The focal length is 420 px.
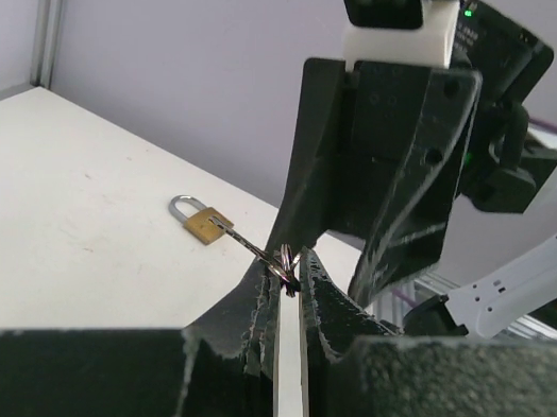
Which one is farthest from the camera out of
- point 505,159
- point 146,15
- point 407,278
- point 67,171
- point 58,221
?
point 146,15

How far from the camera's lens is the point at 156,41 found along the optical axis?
2.396 feet

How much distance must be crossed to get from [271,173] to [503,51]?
58.8 cm

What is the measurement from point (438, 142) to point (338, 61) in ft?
0.23

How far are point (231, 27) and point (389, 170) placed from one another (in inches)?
22.16

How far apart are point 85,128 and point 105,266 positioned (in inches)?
12.36

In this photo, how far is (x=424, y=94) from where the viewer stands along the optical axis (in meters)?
0.20

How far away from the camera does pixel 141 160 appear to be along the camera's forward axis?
0.73 metres

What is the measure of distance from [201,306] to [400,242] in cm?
39.7

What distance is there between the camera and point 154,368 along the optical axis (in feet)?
0.12

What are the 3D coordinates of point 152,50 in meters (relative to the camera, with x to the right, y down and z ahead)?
(-0.222, -0.280, 0.740)

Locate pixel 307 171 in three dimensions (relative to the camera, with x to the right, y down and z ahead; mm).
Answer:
(15, -18, 207)

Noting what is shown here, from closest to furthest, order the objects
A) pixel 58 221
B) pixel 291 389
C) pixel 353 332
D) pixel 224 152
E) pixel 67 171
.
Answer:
pixel 353 332, pixel 291 389, pixel 58 221, pixel 67 171, pixel 224 152

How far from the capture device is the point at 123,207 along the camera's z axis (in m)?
0.62

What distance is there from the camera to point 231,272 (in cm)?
61.5

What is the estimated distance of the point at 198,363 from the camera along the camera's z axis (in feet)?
0.14

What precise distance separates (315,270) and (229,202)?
2.073ft

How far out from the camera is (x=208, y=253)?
627 mm

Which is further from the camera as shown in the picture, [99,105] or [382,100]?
[99,105]

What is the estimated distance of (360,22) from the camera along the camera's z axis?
0.22 m

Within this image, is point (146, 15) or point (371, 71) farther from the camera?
point (146, 15)

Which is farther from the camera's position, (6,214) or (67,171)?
(67,171)

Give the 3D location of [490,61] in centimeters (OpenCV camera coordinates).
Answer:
(13.0, -9.1, 25.0)
